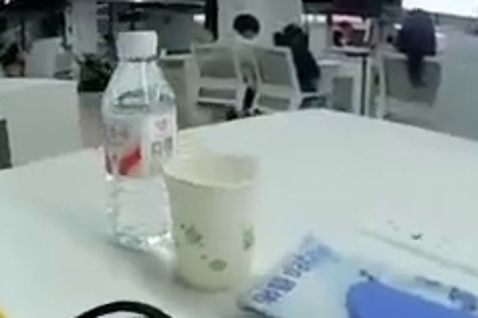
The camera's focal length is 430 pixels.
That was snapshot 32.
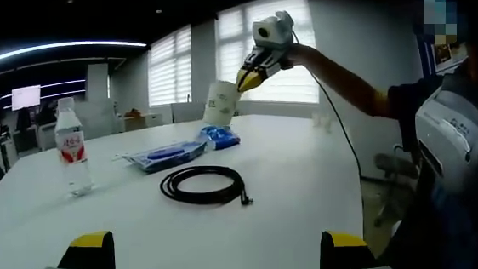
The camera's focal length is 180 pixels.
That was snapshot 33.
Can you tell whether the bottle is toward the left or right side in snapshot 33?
left
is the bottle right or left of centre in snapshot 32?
left
